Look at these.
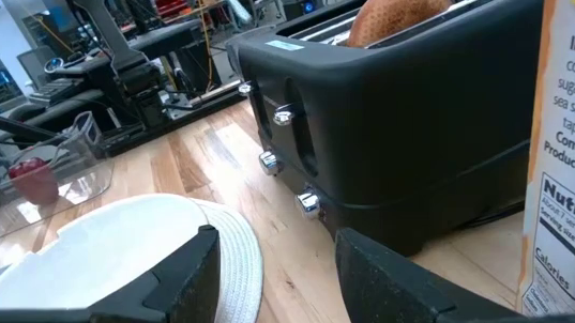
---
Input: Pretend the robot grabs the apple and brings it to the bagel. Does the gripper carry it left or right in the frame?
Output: right
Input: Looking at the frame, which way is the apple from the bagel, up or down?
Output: down
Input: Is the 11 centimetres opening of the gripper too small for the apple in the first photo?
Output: no
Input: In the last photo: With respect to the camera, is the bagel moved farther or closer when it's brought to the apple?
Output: farther
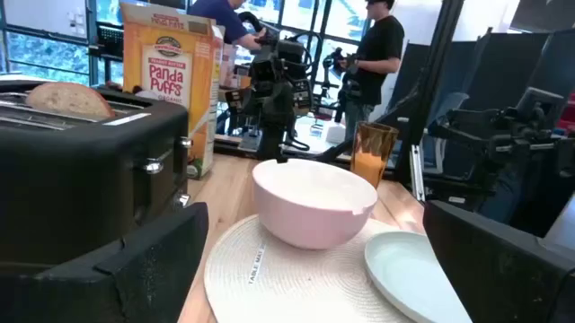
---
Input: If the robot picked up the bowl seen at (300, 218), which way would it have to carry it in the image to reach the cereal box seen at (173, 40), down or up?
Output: up
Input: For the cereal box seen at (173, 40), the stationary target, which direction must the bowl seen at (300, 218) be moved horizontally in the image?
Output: left
